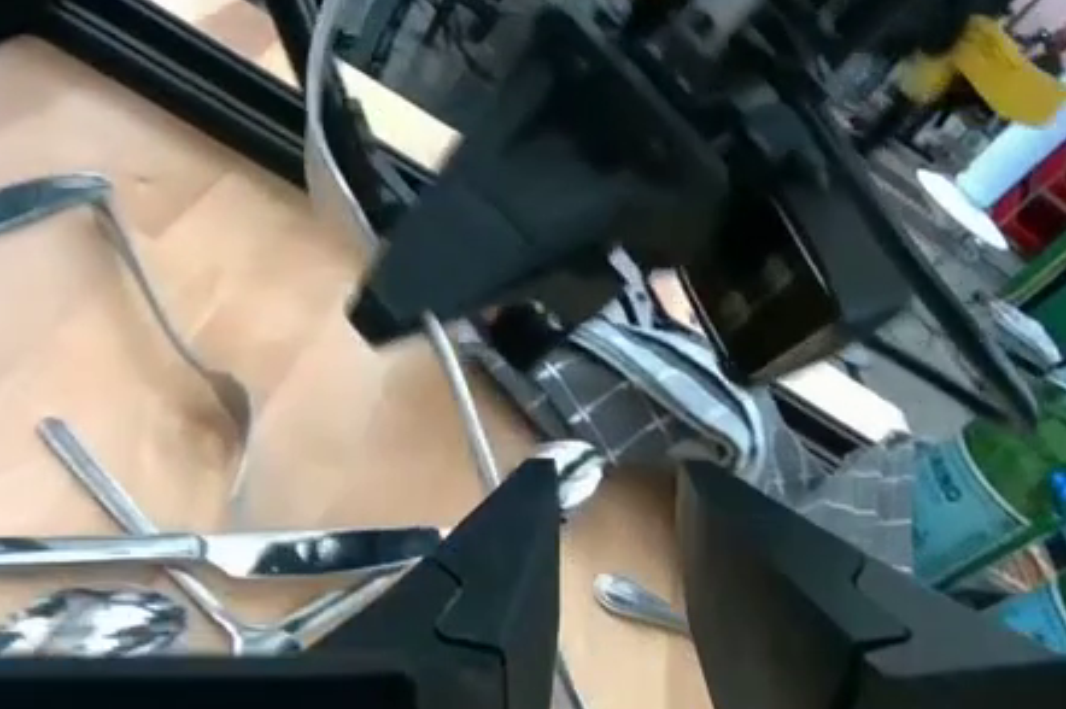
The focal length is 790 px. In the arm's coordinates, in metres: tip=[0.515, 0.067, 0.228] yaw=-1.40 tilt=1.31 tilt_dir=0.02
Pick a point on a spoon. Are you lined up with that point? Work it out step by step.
Spoon: at (92, 623)
Spot straight below the gripper: below the image
Offset right in the image: about -0.062 m
Offset up in the image: about 0.076 m
Image right, in the arm's axes = (cos(yaw), sin(yaw)) = (cos(-1.40), sin(-1.40)) = (0.170, -0.985)
Image up, in the arm's axes = (-sin(yaw), cos(yaw)) = (0.985, 0.170)
Move = offset right * image right + offset up * image up = -0.062 * (0.170, -0.985) + 0.076 * (0.985, 0.170) = (0.064, 0.074) m
New position = tip + move = (0.515, 0.067) + (0.064, 0.074) = (0.579, 0.141) m
Length of the move = sqrt(0.064^2 + 0.074^2) = 0.098 m
Lined up (within 0.02 m)? 0.098 >= 0.02, so no
